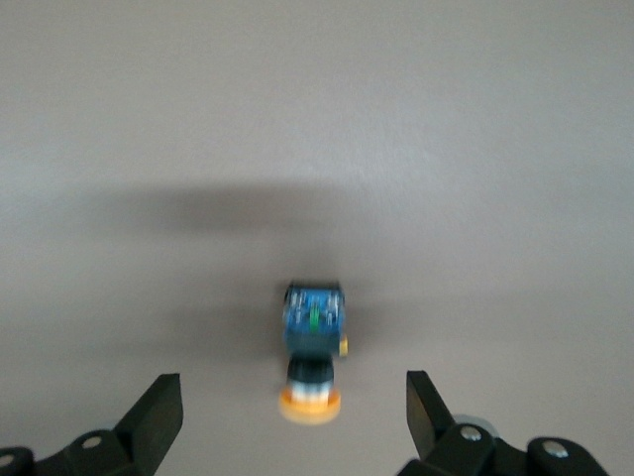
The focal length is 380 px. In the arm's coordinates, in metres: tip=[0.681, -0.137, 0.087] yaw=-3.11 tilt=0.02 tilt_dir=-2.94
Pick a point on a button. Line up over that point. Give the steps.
Button: at (310, 358)
Spot straight below the gripper: (298, 329)
Gap right in the picture ≈ 0.006 m
Gap up in the picture ≈ -0.021 m
Picture right, in the arm's axes = (cos(yaw), sin(yaw)) = (cos(-3.11), sin(-3.11)) = (-1.000, -0.032)
Picture up, in the arm's axes = (-sin(yaw), cos(yaw)) = (0.032, -1.000)
Move = gap right × picture right + gap up × picture up = 0.006 × (-1.000, -0.032) + (-0.021) × (0.032, -1.000) = (-0.007, 0.021) m
Target = tip + move = (0.681, -0.137) + (-0.007, 0.021) = (0.674, -0.116) m
Distance to move = √((-0.007)² + 0.021²) = 0.022 m
Already lined up (within 0.02 m)? 0.022 ≥ 0.02, so no
